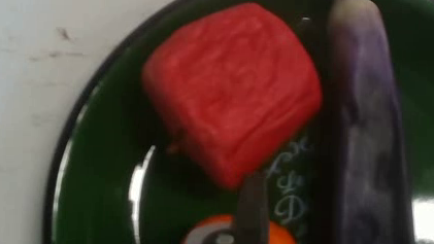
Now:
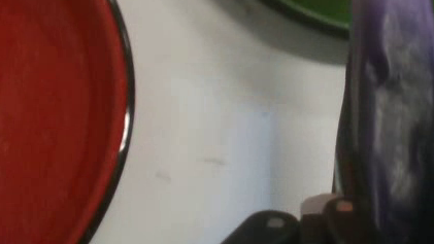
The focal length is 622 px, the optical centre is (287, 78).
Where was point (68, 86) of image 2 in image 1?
out of view
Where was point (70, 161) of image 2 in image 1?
out of view
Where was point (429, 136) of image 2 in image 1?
moved
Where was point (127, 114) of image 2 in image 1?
out of view
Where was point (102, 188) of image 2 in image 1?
out of view
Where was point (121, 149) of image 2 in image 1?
out of view
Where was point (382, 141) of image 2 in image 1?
moved
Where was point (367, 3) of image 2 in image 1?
moved
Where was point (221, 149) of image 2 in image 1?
out of view
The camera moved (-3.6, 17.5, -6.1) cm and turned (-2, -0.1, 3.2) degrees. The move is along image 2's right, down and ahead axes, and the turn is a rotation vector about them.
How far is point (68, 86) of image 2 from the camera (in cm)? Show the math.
In image 1: out of view, so can't triangulate
Depth: about 30.3 cm
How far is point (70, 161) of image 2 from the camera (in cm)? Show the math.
In image 1: out of view, so can't triangulate
Depth: about 29.5 cm
